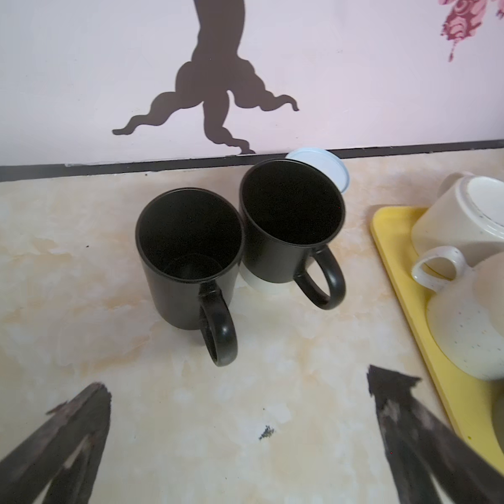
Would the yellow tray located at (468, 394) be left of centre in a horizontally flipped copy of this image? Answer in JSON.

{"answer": "yes"}

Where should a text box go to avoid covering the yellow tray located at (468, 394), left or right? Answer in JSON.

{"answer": "left"}

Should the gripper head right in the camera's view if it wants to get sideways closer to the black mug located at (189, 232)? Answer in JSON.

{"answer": "no"}

